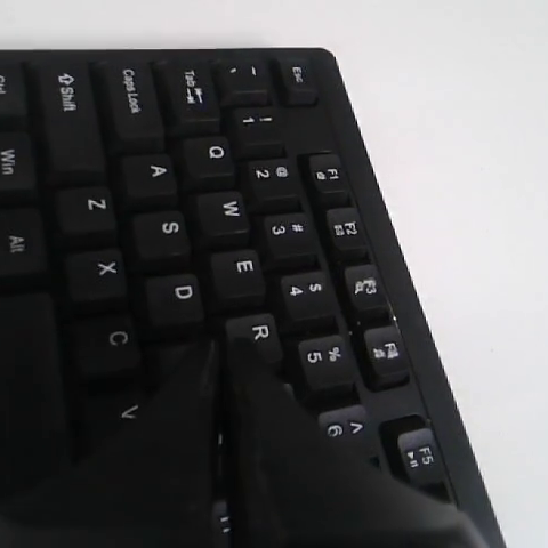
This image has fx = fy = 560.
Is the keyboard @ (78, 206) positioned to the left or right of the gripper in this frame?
Left
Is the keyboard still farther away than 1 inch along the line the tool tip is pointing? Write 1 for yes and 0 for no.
1
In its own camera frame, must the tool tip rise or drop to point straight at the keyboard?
Up
